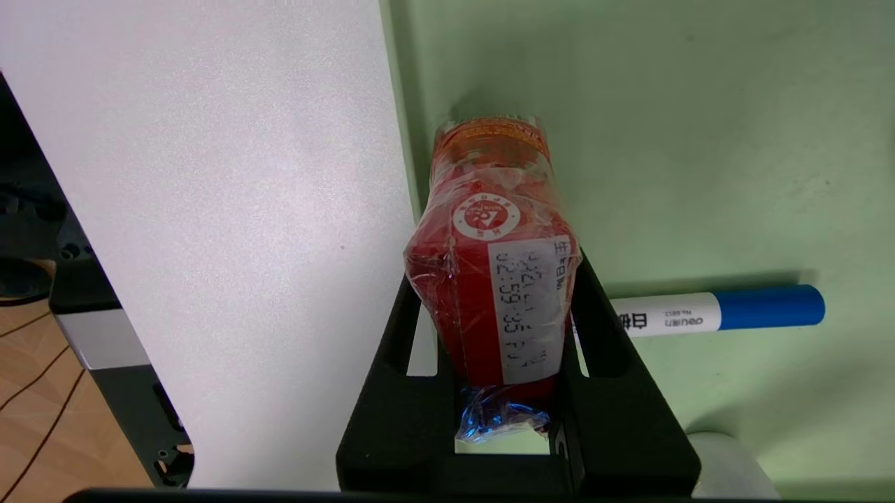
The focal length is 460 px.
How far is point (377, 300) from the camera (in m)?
0.195
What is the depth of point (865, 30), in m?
0.144
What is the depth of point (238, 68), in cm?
15.7
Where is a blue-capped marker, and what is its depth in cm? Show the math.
Location: (784, 306)
Edges: (717, 292), (719, 330)
Size in pixels = sqrt((719 - 717)**2 + (330 - 292)**2) = 38 px
Real size ~ 1.5 cm
Distance from the camera = focal length * real size / size in pixels = 460 * 1.5 / 38 = 18.2 cm
